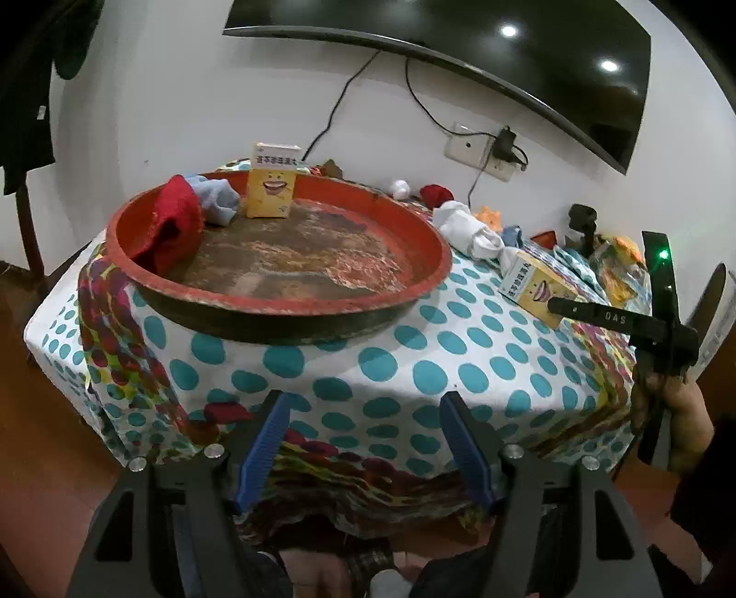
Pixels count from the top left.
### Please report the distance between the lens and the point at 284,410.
4.1 in

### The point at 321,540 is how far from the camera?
18.6 in

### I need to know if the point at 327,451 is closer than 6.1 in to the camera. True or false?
false

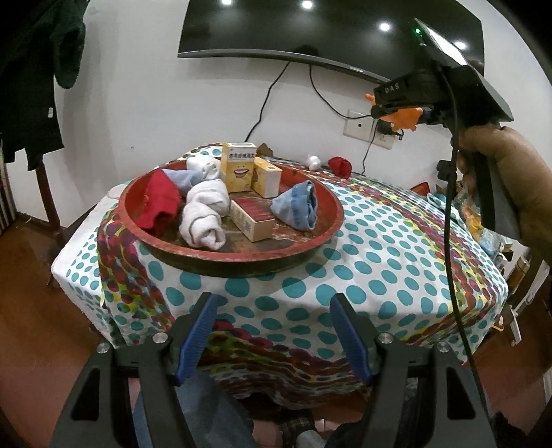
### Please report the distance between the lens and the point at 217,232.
8.4 in

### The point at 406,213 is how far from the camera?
17.2 in

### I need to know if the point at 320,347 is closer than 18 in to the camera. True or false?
true

